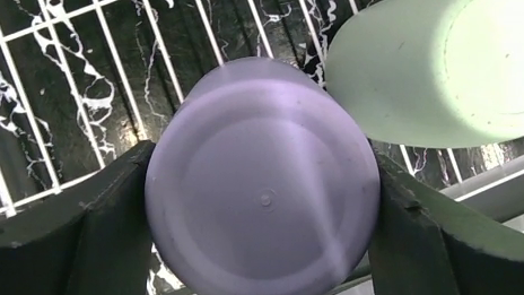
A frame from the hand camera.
Input: Seen from the wrist camera, is moving the mauve cup seen at (262, 176) toward the light green cup seen at (457, 62) a move to the right or to the left?
Output: Right
Input: Relative to the photo, should the mauve cup seen at (262, 176) be pushed down or up so it arrives at the light green cup seen at (457, 62)?
Output: Up
Input: Is the mauve cup seen at (262, 176) over 140 mm wide?
Output: No
